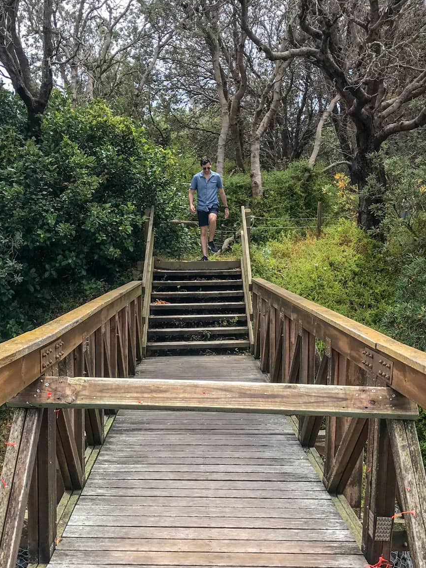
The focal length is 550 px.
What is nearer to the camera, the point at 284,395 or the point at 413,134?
the point at 284,395

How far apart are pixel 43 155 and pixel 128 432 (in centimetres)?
655

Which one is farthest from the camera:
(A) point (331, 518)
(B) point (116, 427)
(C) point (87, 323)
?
(B) point (116, 427)

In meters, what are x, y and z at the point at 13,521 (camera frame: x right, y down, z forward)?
(-0.77, 0.91, 2.05)

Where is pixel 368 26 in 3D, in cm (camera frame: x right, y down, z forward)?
(271, -446, 980)

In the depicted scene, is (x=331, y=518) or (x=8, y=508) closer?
(x=8, y=508)

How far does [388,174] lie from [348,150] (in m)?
8.22

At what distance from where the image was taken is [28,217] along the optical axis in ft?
30.1

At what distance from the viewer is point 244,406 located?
2.45m

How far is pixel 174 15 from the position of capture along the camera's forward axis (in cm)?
1633

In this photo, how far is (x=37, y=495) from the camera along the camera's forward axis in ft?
8.29

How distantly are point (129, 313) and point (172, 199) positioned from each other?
5201 mm

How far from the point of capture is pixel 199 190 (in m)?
9.00

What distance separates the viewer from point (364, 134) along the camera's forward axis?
11.0m

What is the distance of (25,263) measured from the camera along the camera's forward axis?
32.0 ft

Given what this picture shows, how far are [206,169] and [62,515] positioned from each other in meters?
6.64

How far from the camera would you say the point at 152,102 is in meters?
21.5

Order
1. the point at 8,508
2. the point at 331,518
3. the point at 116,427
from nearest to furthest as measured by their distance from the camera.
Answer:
1. the point at 8,508
2. the point at 331,518
3. the point at 116,427

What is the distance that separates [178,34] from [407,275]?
13.9 metres

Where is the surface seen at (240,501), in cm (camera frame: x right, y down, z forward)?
(17, 131, 323)

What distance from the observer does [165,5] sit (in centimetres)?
1519

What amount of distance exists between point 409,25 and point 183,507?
35.1ft

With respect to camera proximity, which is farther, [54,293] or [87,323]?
[54,293]
